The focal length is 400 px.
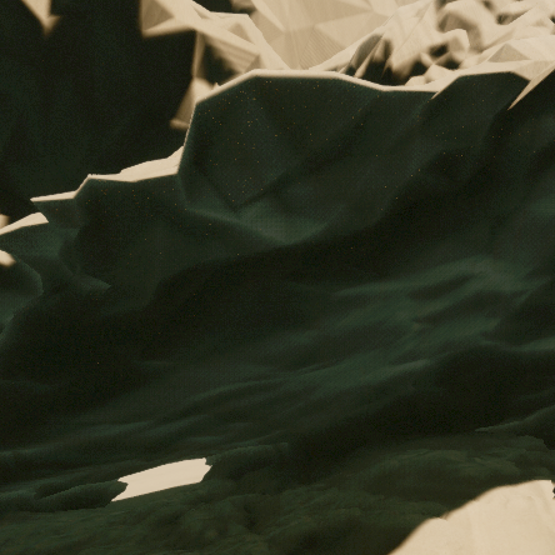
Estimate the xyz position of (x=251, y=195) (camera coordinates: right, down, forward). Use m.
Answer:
(-0.26, -0.84, 4.13)

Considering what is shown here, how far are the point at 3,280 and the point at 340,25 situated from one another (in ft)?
50.7

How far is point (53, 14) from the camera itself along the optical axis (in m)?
8.85

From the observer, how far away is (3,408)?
5.35m

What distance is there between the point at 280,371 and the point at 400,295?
259 centimetres

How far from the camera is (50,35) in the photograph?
8.88 m

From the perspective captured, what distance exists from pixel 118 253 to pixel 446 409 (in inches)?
420

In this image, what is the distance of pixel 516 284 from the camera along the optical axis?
7.98 metres

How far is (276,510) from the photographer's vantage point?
29.2 ft

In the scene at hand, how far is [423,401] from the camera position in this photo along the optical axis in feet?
39.0

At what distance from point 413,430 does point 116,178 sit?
1198 cm

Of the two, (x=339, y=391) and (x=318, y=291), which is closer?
(x=318, y=291)

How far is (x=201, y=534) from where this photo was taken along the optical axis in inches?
328

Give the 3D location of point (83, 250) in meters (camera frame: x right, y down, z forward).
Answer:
(-2.02, -0.27, 4.21)

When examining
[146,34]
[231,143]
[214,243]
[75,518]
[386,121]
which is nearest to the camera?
[231,143]

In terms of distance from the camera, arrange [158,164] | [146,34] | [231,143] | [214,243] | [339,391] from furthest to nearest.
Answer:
[339,391]
[146,34]
[158,164]
[214,243]
[231,143]

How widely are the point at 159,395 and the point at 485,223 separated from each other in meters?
5.43

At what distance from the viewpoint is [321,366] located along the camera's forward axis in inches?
309

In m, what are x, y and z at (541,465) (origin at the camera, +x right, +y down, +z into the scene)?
(5.74, 4.09, 8.49)

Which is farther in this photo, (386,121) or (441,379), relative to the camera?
(441,379)

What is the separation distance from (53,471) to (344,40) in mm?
17516

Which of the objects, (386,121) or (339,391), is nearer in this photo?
(386,121)

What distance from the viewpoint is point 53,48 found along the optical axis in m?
8.96
